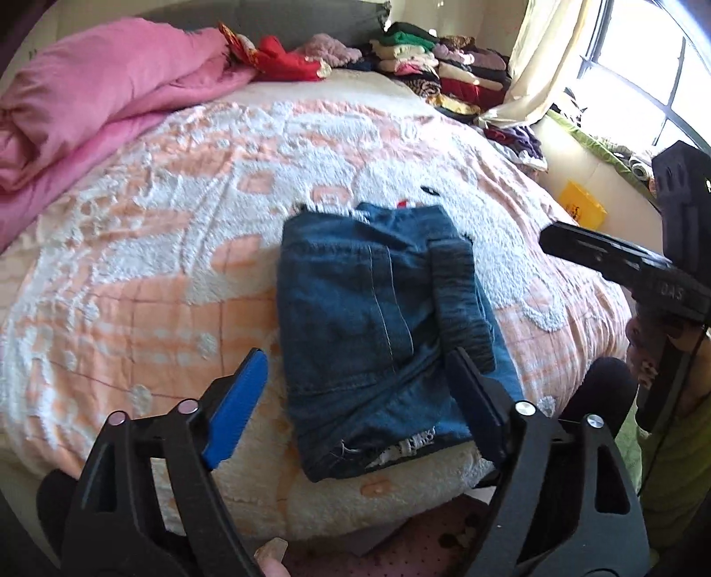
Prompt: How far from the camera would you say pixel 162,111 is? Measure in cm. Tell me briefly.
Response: Close to 44.2 cm.

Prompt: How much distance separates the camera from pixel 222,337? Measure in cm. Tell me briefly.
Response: About 17.9 cm from the camera.

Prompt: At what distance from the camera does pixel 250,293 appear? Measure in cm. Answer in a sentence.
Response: It's about 20.4 cm away.

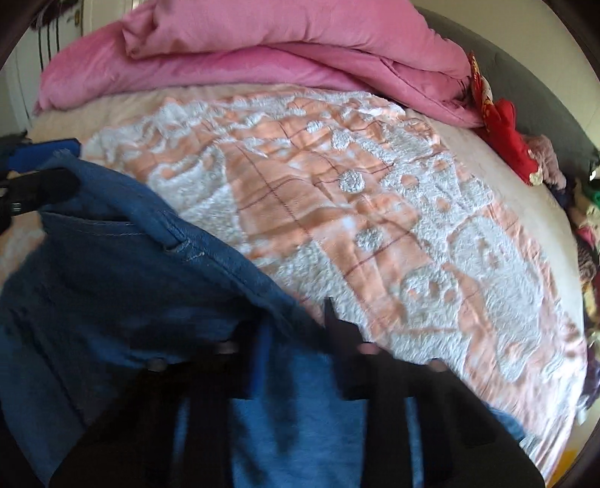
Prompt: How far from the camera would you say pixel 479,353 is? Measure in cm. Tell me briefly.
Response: Close to 13.4 cm.

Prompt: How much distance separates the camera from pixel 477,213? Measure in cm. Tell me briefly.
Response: About 23.8 cm from the camera.

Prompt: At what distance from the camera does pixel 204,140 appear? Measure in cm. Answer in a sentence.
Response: It's about 18.7 cm away.

